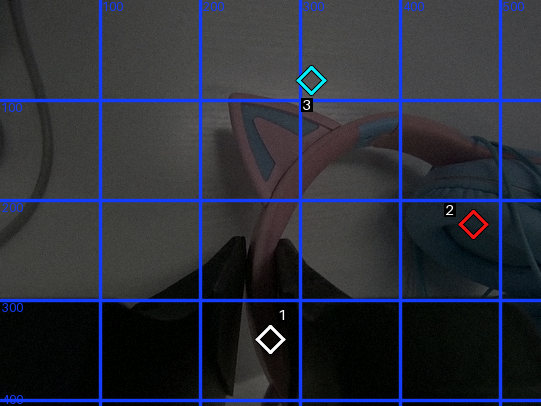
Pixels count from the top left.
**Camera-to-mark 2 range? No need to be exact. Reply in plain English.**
Mark 2 sits about 15 centimetres away.

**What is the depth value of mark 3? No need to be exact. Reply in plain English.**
I'd say 18 centimetres.

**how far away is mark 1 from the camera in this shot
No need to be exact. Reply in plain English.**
The camera is 13 centimetres from mark 1.

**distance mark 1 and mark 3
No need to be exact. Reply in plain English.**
Just about 14 centimetres.

